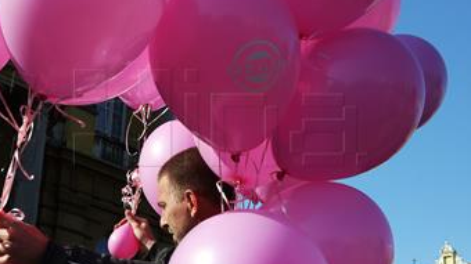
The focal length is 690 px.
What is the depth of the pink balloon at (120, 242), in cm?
379.3
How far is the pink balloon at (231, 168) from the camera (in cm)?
263.9
